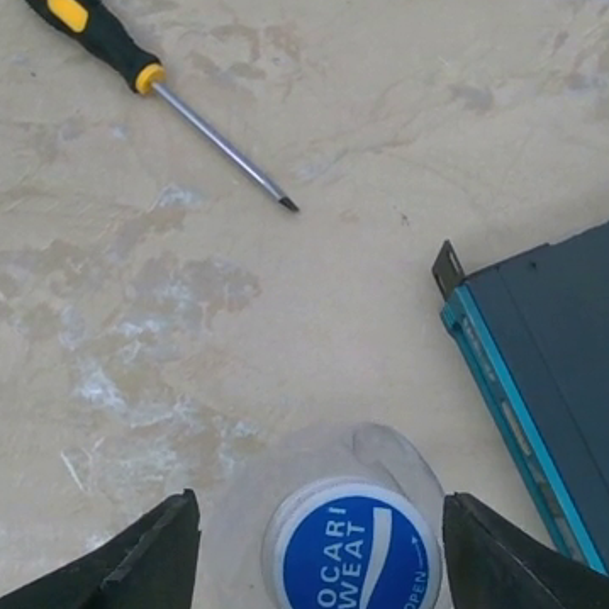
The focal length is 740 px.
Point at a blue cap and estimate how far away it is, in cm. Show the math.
Pixel: (351, 547)
Edges: (265, 569), (441, 569)
Size in pixels = 441 - 265 = 176 px
True size ~ 2.9 cm
Distance = focal length * true size / size in pixels = 740 * 2.9 / 176 = 12.2 cm
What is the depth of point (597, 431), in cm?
29.8
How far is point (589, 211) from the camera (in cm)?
36.9
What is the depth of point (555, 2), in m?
0.400
